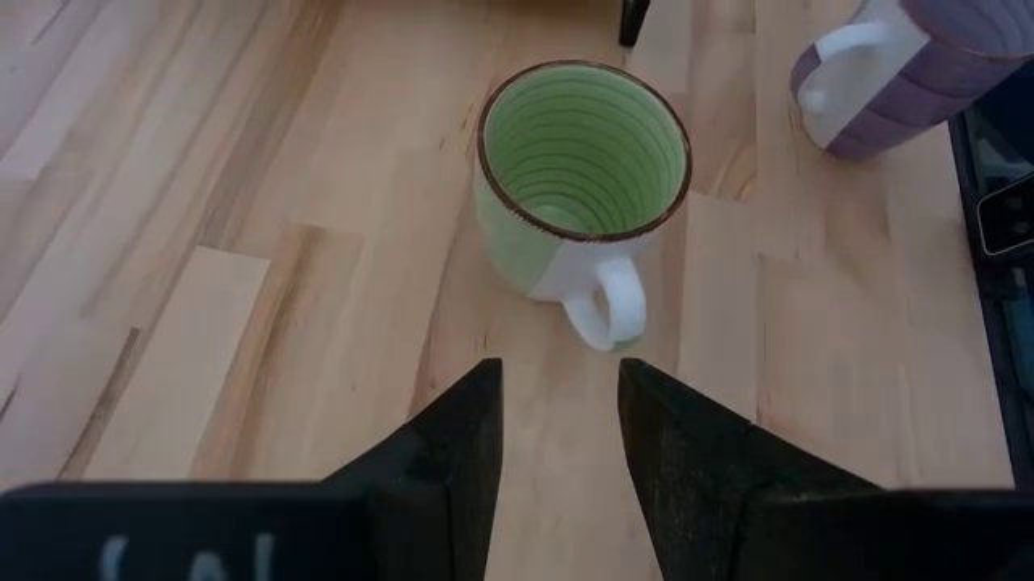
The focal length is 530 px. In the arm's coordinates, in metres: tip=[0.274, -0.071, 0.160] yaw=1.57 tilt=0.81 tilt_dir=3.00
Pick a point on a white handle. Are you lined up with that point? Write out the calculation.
White handle: at (608, 338)
Spot straight below the gripper: (494, 483)
Gap right in the picture ≈ 0.040 m
Gap up in the picture ≈ 0.050 m
Picture right, in the arm's axes = (cos(yaw), sin(yaw)) = (cos(1.57), sin(1.57)) = (0.001, 1.000)
Picture up, in the arm's axes = (-sin(yaw), cos(yaw)) = (-1.000, 0.001)
Move = gap right × picture right + gap up × picture up = 0.040 × (0.001, 1.000) + 0.050 × (-1.000, 0.001) = (-0.050, 0.040) m
Goal = tip + move = (0.274, -0.071) + (-0.050, 0.040) = (0.224, -0.031) m
Length of the move = √((-0.050)² + 0.040²) = 0.064 m
Lined up (within 0.02 m)? 0.064 ≥ 0.02, so no
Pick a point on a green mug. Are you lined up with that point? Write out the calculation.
Green mug: at (584, 167)
Spot straight below the gripper: (494, 483)
Gap right in the picture ≈ 0.037 m
Gap up in the picture ≈ 0.144 m
Picture right, in the arm's axes = (cos(yaw), sin(yaw)) = (cos(1.57), sin(1.57)) = (0.001, 1.000)
Picture up, in the arm's axes = (-sin(yaw), cos(yaw)) = (-1.000, 0.001)
Move = gap right × picture right + gap up × picture up = 0.037 × (0.001, 1.000) + 0.144 × (-1.000, 0.001) = (-0.144, 0.037) m
Goal = tip + move = (0.274, -0.071) + (-0.144, 0.037) = (0.130, -0.034) m
Length of the move = √((-0.144)² + 0.037²) = 0.149 m
Lined up (within 0.02 m)? 0.149 ≥ 0.02, so no
